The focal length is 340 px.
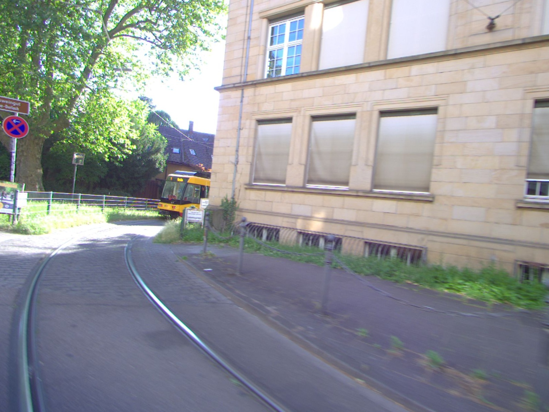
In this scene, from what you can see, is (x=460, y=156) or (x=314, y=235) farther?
(x=314, y=235)

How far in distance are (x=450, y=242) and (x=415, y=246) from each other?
3.11 feet

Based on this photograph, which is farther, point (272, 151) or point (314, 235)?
point (272, 151)

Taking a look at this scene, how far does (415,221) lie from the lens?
9.91m

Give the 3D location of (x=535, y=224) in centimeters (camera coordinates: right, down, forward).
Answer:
(655, 44, 822)

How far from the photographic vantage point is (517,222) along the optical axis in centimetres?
846

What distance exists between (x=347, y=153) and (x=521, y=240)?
5573 millimetres

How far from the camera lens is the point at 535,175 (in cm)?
852

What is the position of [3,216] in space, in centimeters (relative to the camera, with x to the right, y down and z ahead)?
(-829, 32, 1069)

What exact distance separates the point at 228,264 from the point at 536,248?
24.7ft

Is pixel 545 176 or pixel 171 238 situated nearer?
pixel 545 176

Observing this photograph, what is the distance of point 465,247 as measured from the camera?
29.7ft

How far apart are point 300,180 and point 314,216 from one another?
1.44 metres

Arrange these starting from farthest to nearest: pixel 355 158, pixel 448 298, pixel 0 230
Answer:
pixel 355 158
pixel 0 230
pixel 448 298

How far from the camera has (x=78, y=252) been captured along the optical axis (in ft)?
25.1

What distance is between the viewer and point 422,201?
980cm

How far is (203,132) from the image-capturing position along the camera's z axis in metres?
41.4

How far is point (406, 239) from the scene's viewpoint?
392 inches

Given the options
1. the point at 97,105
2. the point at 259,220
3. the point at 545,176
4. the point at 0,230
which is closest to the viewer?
the point at 545,176

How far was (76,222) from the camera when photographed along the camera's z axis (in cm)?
1271

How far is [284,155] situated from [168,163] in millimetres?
25339

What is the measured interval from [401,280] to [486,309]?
172cm

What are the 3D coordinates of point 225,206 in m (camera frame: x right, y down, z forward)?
(-2.06, 0.01, 14.39)
